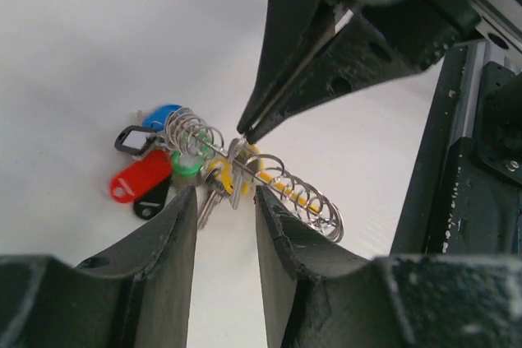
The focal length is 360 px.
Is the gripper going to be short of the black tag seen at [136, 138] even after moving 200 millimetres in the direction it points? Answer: no
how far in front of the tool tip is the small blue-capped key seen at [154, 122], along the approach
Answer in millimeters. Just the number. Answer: 111
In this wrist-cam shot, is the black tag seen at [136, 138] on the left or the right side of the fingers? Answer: left
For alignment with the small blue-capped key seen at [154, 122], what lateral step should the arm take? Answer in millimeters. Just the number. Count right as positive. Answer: -56
